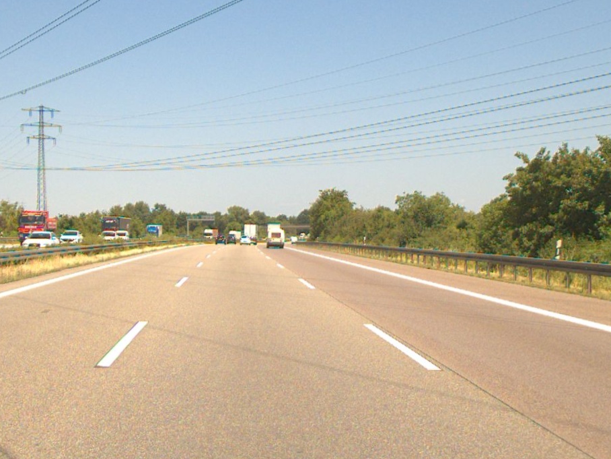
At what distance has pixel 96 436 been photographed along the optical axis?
8.19m

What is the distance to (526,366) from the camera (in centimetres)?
1292

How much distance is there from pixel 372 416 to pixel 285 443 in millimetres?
1399

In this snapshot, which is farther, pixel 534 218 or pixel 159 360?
pixel 534 218

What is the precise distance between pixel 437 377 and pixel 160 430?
4271mm

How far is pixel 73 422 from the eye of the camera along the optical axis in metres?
8.67

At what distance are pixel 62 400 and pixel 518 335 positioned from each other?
351 inches

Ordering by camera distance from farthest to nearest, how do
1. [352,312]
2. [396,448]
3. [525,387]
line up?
[352,312] → [525,387] → [396,448]

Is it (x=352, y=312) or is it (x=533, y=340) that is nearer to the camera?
(x=533, y=340)

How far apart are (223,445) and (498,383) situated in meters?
4.30

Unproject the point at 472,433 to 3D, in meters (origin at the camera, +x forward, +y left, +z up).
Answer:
(8.56, -1.30, -1.51)

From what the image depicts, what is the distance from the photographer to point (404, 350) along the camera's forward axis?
14.5 meters

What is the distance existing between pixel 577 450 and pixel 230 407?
3.12m

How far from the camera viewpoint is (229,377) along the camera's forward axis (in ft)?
37.8

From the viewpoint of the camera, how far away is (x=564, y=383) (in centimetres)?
1148

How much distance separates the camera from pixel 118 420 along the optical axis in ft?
28.8

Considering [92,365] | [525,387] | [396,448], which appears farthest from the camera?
[92,365]

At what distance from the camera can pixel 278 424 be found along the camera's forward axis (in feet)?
28.4

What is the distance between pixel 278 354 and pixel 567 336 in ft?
16.9

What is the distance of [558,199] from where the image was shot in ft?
155

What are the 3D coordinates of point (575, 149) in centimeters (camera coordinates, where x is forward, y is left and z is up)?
(4773, -1170, 332)

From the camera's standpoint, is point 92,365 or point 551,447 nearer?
point 551,447

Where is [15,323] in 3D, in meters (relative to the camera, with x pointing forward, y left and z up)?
(17.85, 4.82, -1.49)
